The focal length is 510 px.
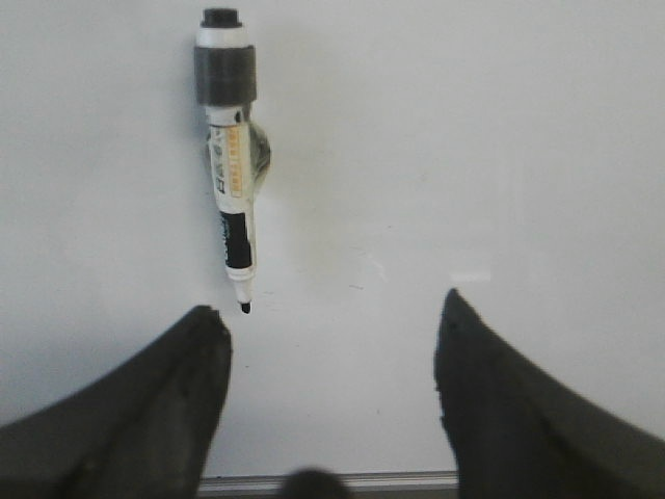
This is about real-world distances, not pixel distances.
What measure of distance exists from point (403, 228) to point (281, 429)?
164 mm

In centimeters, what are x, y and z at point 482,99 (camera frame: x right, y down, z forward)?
(6.8, -5.8, 23.3)

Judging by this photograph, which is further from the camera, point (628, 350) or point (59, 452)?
point (628, 350)

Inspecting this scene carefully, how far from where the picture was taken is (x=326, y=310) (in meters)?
0.287

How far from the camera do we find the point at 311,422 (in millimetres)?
330

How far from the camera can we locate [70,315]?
28.0 centimetres

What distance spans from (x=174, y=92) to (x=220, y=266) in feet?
0.303

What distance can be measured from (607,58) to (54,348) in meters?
0.320

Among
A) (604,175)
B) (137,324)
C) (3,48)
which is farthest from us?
(137,324)

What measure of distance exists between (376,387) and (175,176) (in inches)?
6.95

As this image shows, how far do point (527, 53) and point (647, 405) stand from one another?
249 mm

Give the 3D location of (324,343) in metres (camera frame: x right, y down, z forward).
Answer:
(-0.005, 0.069, 0.298)

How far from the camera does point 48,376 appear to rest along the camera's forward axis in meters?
0.302

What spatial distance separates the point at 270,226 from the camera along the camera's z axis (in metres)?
0.260

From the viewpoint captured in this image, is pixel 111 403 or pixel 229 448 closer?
pixel 111 403

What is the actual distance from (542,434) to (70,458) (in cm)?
6.2

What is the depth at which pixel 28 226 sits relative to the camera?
0.253m

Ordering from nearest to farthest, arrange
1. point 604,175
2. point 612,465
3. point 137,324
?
1. point 612,465
2. point 604,175
3. point 137,324

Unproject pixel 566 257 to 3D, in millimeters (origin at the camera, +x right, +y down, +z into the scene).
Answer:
(126, 17, 276)

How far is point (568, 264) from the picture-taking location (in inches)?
10.95

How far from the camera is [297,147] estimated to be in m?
0.241

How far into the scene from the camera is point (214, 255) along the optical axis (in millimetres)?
266

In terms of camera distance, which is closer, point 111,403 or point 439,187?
point 111,403
